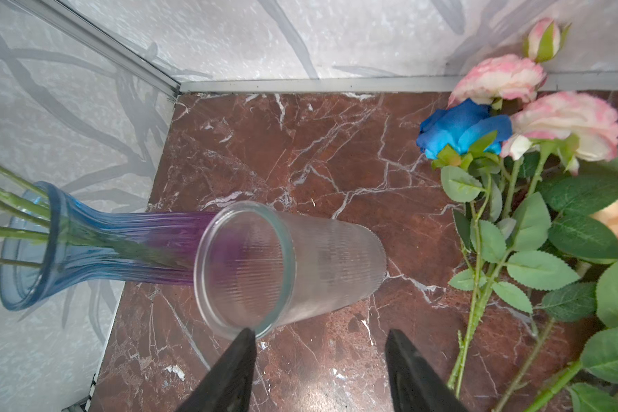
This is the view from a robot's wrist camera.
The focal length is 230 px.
Query: Scanning the photo from top to bottom, do you reach the blue vase at (136, 246) after the stem at (522, 372)?
Result: no
Query: If image x increased to the left instead, would the x of the blue vase at (136, 246) minus the x of the stem at (522, 372) be positive or negative?
Result: positive
Query: Suppose the gripper picks items starting from the bottom of the frame and working up. Which of the blue vase at (136, 246) or the stem at (522, 372) does it pick first?
Result: the stem
Query: If a detector's box slid from the blue vase at (136, 246) onto the stem at (522, 372) by mistake, did it slide right or left?
Result: right
